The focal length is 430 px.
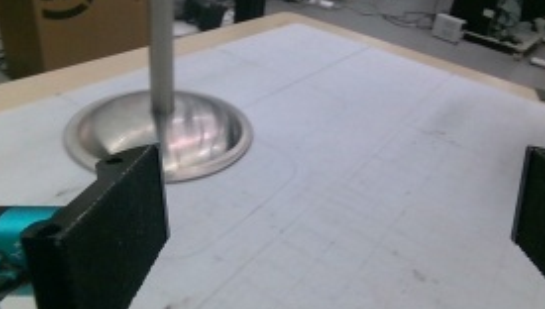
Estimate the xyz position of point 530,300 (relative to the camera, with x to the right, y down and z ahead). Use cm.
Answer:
(15.5, 8.8, 25.0)

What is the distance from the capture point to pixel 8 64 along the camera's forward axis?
1.714 metres

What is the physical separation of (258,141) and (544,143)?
0.302 meters

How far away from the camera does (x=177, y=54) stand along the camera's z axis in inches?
21.34

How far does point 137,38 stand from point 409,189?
173.3 centimetres

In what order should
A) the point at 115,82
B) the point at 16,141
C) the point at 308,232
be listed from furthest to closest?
the point at 115,82, the point at 16,141, the point at 308,232

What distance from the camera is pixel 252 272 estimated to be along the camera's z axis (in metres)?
0.249

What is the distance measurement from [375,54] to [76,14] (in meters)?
1.346

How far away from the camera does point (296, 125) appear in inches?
15.73

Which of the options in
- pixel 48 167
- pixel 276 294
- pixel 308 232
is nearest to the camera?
pixel 276 294

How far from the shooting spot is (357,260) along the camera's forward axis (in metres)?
0.264

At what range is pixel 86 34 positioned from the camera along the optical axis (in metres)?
1.650

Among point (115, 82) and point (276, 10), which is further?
point (276, 10)

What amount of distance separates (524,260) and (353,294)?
12.8 centimetres

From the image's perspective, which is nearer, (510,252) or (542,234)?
(542,234)

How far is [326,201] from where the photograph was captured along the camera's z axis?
31.1cm

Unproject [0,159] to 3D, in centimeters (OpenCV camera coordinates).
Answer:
(-19.0, 0.3, 31.1)

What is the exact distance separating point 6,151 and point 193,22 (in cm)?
232.1

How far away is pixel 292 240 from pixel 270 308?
0.174ft

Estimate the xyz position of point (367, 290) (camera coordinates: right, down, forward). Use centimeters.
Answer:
(5.5, 7.8, 24.5)

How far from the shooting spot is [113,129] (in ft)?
1.141

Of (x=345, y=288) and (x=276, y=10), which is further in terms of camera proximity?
(x=276, y=10)

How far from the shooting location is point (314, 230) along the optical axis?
0.929 feet
